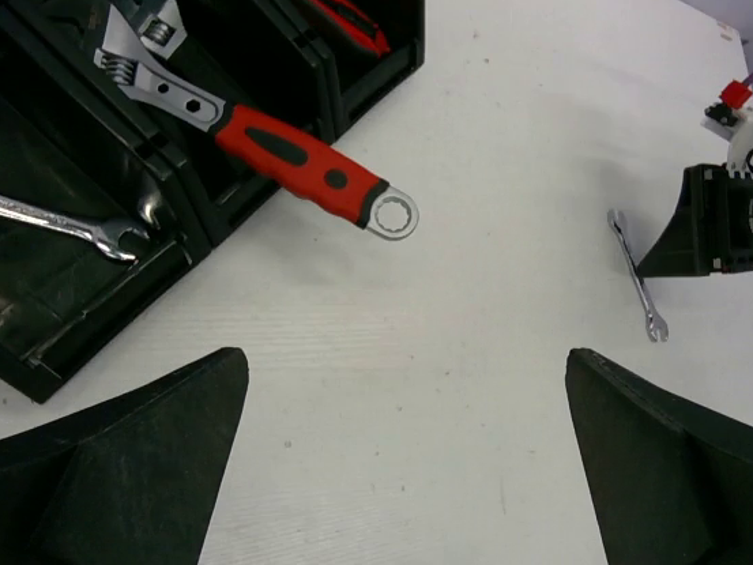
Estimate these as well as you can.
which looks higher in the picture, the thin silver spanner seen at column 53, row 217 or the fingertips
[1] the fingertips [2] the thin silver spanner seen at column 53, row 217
2
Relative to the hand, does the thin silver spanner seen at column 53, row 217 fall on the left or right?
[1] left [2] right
1
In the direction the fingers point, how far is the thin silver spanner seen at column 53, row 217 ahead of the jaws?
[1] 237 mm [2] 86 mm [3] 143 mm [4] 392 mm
3
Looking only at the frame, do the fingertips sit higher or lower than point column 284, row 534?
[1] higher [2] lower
1
